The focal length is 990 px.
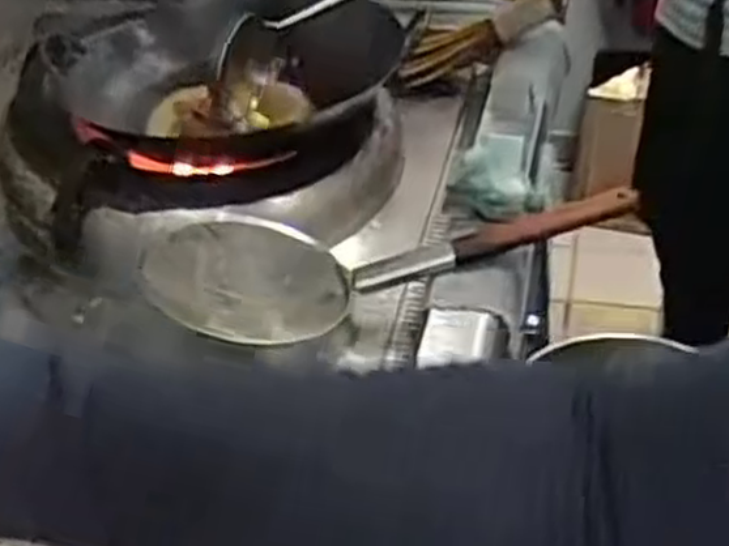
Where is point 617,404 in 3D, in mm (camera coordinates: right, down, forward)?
(84, 44, 331)

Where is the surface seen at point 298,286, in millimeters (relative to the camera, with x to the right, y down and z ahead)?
(-79, 18, 1181)

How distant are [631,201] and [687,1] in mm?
442

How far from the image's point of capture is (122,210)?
1184 millimetres

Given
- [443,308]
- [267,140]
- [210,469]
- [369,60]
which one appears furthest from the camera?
[369,60]

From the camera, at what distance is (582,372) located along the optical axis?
13.22 inches

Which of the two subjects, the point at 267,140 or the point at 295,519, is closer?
the point at 295,519

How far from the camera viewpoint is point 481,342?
3.568ft

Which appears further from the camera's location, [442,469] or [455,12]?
[455,12]

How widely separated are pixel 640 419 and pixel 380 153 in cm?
102.4

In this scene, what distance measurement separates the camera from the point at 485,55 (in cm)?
157.1

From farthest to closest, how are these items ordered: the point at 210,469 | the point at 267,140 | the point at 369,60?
the point at 369,60
the point at 267,140
the point at 210,469

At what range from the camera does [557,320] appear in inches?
88.86

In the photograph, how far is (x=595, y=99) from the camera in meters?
2.306

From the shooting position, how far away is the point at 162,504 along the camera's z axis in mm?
319

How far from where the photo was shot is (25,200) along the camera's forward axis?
1287 millimetres

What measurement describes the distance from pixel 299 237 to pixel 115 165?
245 mm

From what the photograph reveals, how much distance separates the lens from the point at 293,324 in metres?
1.136

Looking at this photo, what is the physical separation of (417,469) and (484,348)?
0.769m

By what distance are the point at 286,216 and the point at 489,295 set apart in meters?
0.269

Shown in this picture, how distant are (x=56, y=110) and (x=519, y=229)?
61.9cm

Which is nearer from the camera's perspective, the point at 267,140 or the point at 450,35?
the point at 267,140

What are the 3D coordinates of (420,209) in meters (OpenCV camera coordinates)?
(0.073, -0.082, 1.330)
